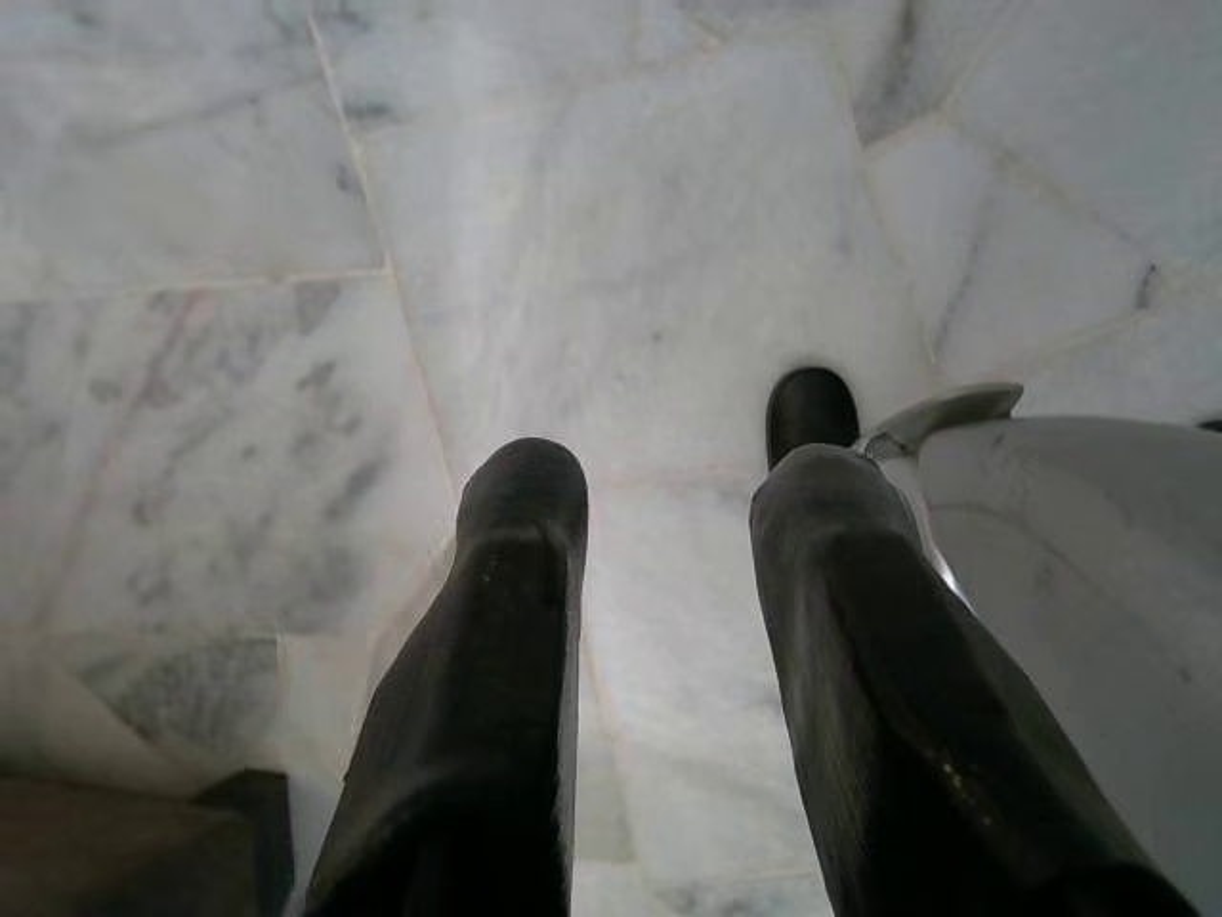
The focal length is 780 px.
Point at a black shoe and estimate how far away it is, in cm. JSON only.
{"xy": [812, 409], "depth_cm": 58.5}
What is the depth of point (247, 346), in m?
0.65
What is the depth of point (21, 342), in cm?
67.7
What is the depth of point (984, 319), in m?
0.57
